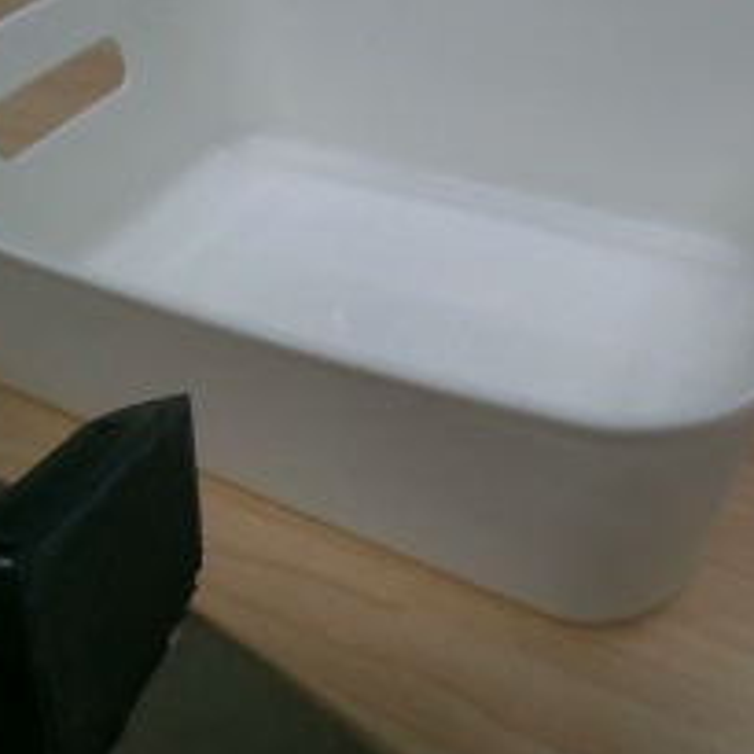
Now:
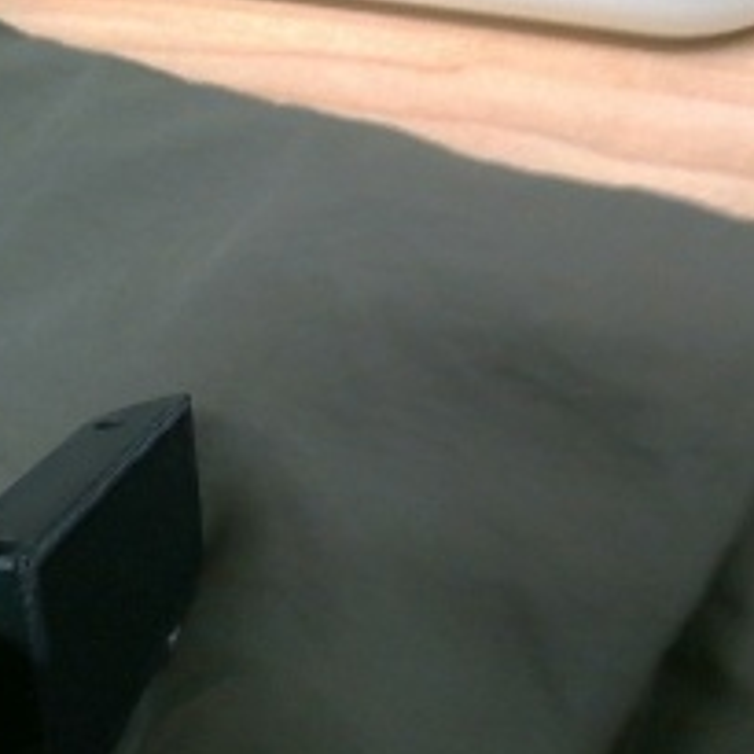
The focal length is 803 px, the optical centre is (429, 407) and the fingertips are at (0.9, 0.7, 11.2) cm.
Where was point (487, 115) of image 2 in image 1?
[416, 665]
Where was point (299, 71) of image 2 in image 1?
[280, 585]
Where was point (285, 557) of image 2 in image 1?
out of view
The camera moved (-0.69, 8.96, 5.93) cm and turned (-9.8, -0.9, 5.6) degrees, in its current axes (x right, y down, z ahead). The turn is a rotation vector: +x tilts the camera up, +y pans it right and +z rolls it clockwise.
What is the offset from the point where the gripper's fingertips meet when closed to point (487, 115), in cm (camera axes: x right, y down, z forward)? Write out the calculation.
Match in image 1: (416, 665)
Lens distortion: small
Corrected for the turn = (416, 665) rotated by (9.8, 0.9, -5.6) degrees = (447, 520)
Shift in y = 520 - 115 = 405 px
Pixels from centre = 520 - 407 = 113 px
Depth = (focal length * move down - pixels from centre * move ahead) / shift = (803 * 8.96 - 113 * 5.93) / 405 = (7194.88 - 670.09) / 405 = 6524.79 / 405 = 16.1 cm
Right of the camera = (x - centre x) * depth / focal length = (487 - 429) * 16.1 / 803 = 1.2 cm
Down from the camera = (y - centre y) * depth / focal length = (115 - 407) * 16.1 / 803 = -5.9 cm
From the fingertips = (right, down, depth) - fingertips = (1.2, -5.9, 16.1) - (0.9, 0.7, 11.2) = (0.3, -6.6, 4.9) cm
Between the fingers? no
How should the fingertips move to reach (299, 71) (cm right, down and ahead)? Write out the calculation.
Match in image 1: (280, 585)
Lens distortion: small
Corrected for the turn = (280, 585) rotated by (9.8, 0.9, -5.6) degrees = (307, 457)
Shift in y = 457 - 71 = 386 px
Pixels from centre = 457 - 407 = 50 px
Depth = (focal length * move down - pixels from centre * move ahead) / shift = (803 * 8.96 - 50 * 5.93) / 386 = (7194.88 - 296.5) / 386 = 6898.38 / 386 = 17.9 cm
Right of the camera = (x - centre x) * depth / focal length = (299 - 429) * 17.9 / 803 = -2.9 cm
Down from the camera = (y - centre y) * depth / focal length = (71 - 407) * 17.9 / 803 = -7.5 cm
From the fingertips = (right, down, depth) - fingertips = (-2.9, -7.5, 17.9) - (0.9, 0.7, 11.2) = (-3.8, -8.2, 6.7) cm
Between the fingers? no
